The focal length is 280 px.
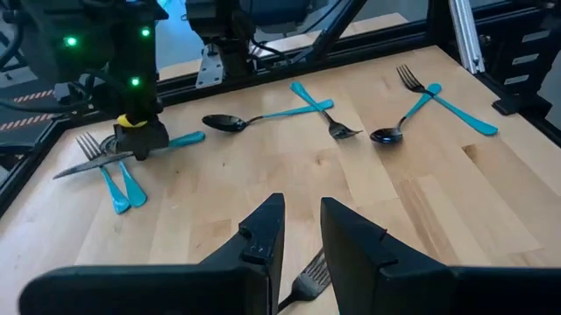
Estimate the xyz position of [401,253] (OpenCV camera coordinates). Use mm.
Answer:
(26, 21, 63)

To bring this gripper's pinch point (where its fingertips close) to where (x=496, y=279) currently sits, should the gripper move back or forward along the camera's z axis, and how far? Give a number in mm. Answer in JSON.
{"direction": "back", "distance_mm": 74}

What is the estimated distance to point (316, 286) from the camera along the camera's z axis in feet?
0.83

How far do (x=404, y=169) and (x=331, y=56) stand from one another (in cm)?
27.4

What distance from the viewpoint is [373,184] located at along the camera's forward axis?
321mm

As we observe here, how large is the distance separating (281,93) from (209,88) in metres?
0.14

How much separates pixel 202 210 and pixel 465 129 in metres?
0.34

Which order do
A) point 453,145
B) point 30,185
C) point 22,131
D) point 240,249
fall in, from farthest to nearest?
point 22,131 > point 30,185 > point 453,145 > point 240,249

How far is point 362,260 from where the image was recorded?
0.07 meters

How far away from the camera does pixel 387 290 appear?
0.06 meters

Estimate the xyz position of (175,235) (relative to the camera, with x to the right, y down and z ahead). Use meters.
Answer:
(-0.123, 0.087, 0.326)

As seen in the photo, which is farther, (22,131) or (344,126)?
(22,131)

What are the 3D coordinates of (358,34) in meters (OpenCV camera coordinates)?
(0.144, -0.242, 0.542)

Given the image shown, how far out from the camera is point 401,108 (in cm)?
40.1

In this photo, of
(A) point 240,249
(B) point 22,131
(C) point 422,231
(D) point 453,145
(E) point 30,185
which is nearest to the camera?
(A) point 240,249

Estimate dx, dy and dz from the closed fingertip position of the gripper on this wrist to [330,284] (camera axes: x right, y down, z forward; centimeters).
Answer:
(3.2, 9.3, 14.4)

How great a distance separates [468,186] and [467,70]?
234 millimetres

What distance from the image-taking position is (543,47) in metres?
0.51

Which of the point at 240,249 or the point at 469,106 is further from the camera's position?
the point at 469,106

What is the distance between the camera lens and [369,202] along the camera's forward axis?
1.002ft

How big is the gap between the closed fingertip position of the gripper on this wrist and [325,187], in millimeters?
226

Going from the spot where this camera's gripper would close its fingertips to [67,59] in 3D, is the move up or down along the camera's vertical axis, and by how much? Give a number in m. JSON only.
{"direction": "up", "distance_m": 0.115}

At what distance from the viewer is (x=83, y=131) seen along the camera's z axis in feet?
1.75

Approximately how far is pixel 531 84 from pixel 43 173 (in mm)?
912

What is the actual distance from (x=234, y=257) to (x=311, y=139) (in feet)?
1.12

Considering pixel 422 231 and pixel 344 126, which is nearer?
pixel 422 231

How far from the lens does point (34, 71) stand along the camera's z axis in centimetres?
28.2
